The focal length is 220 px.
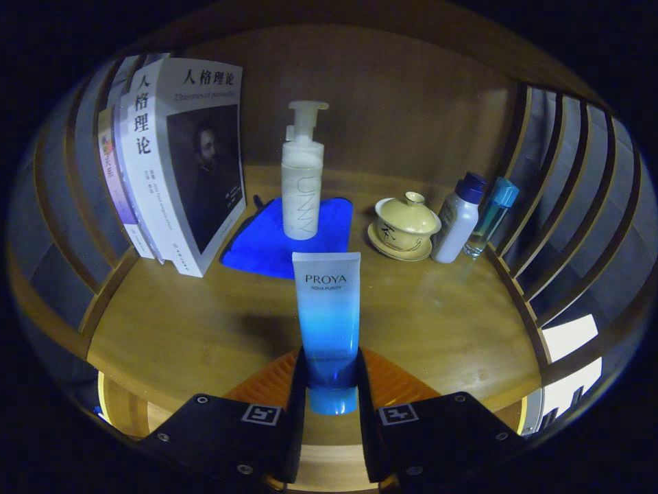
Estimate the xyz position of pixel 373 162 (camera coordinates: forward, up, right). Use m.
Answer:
(0.292, 0.137, 0.062)

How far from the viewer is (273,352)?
0.166 meters

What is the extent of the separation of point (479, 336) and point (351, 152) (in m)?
0.306

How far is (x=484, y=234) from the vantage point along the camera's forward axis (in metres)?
0.268

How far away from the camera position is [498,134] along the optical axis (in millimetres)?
224

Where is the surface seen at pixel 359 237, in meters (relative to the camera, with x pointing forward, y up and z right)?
(0.301, 0.015, 0.041)

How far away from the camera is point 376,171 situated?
0.303 meters

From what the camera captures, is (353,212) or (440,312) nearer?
(440,312)

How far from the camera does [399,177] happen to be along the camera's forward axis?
0.308 m

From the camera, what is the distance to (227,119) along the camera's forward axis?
0.201 meters

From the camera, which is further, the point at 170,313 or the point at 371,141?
the point at 371,141

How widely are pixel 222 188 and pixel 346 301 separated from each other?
0.736 feet

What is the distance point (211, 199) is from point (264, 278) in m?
0.119

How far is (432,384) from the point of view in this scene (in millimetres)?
145

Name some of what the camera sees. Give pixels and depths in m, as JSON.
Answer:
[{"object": "pale lidded cup", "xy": [406, 223], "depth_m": 0.232}, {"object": "teal cap", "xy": [504, 191], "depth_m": 0.212}, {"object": "white pump bottle", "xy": [302, 178], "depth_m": 0.209}, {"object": "blue cloth", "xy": [262, 247], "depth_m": 0.237}, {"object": "countertop", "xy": [194, 336], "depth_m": 0.165}, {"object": "dark cap", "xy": [471, 189], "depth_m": 0.205}]

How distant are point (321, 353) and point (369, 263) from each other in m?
0.166

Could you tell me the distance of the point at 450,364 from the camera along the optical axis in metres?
0.161

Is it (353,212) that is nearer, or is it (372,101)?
(372,101)
